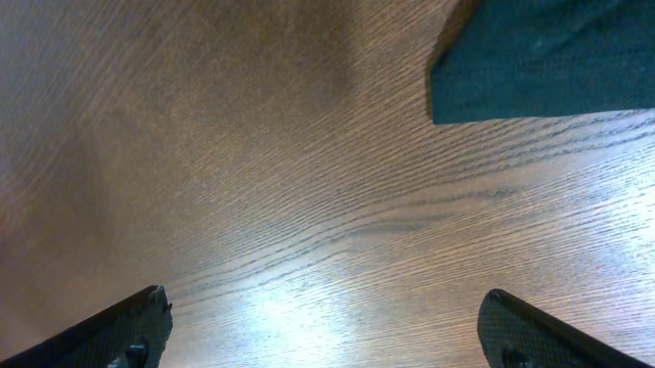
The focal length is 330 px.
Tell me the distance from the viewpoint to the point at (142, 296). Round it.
around 3 in
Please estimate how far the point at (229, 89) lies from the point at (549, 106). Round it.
around 6 in
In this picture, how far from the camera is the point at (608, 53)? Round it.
around 5 in
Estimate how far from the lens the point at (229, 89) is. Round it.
around 8 in
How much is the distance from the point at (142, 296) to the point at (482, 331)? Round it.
around 4 in
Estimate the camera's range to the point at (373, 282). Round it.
around 9 in
